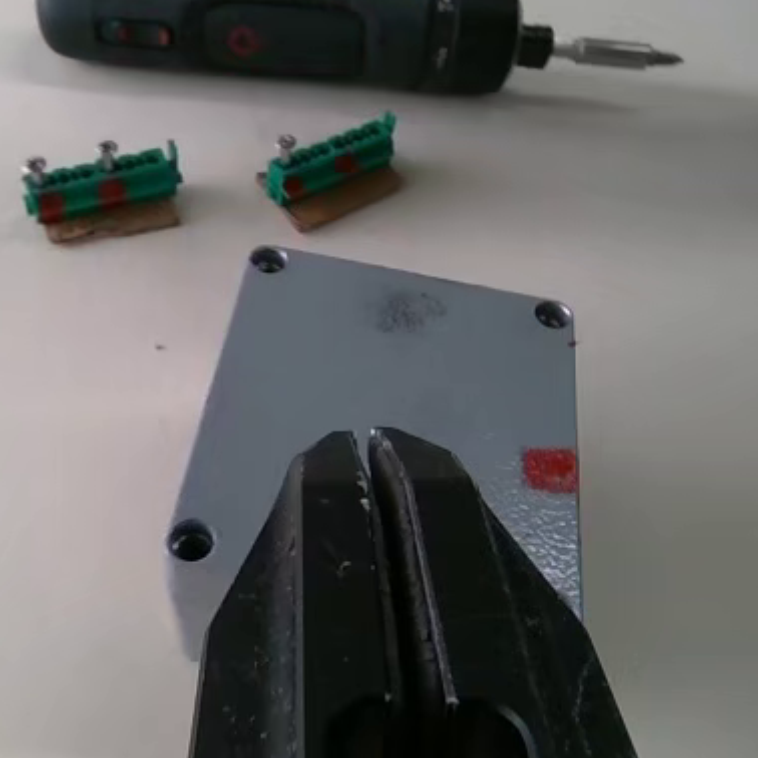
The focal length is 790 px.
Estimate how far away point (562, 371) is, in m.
0.16
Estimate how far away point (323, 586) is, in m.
0.07
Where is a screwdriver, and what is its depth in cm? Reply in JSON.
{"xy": [428, 35], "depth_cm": 27.2}
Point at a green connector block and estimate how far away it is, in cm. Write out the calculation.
Position in the image: (315, 167)
Edges: (267, 188), (391, 137)
Apparent size = sqrt((391 - 267)^2 + (188 - 137)^2) = 134 px
Real size: about 4.6 cm
Depth = focal length * real size / apparent size = 790 * 4.6 / 134 = 27.1 cm
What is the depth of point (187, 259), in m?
0.25
